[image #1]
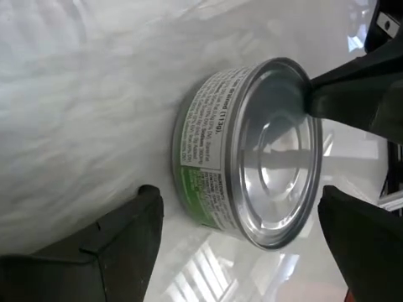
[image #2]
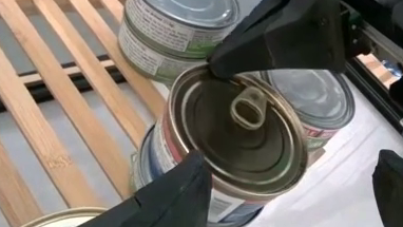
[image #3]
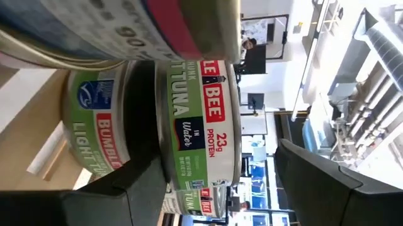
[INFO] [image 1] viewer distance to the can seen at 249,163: 10.5cm
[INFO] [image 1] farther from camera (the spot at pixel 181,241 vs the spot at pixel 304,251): The spot at pixel 304,251
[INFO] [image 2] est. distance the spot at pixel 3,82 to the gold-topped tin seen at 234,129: 16.4cm
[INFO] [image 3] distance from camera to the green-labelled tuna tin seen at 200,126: 8.8cm
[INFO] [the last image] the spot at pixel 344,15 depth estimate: 300.1cm
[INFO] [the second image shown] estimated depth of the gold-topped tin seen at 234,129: 18.5cm
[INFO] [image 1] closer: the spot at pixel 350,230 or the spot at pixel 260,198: The spot at pixel 350,230
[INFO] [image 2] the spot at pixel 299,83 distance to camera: 25.3cm
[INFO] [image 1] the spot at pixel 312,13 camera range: 24.1cm
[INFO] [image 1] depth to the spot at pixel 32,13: 8.3cm
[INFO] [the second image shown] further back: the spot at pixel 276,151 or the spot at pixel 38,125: The spot at pixel 38,125
